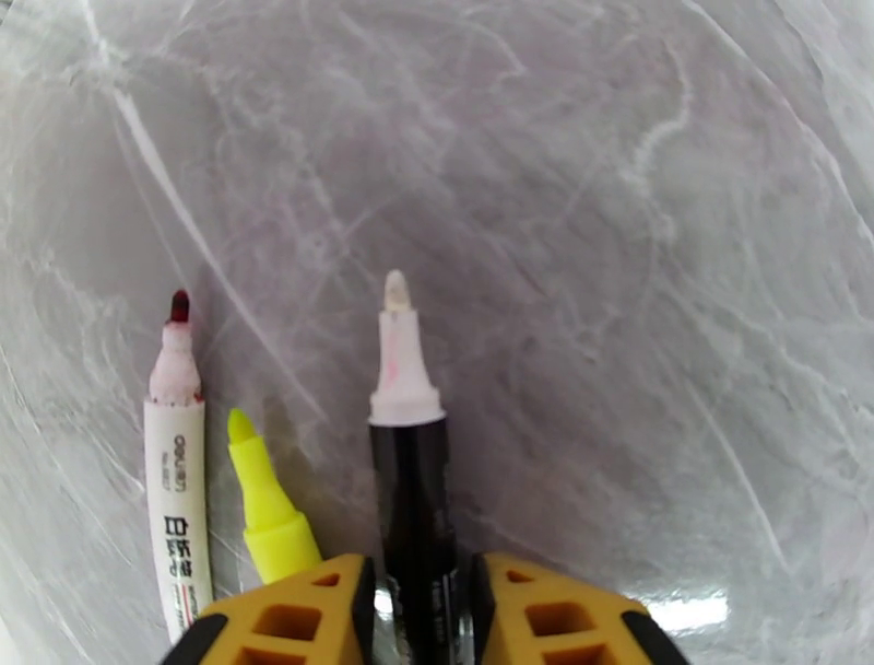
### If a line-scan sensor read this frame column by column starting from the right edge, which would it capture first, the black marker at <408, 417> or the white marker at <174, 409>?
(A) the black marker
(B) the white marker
A

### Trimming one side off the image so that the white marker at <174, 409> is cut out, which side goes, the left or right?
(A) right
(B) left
B

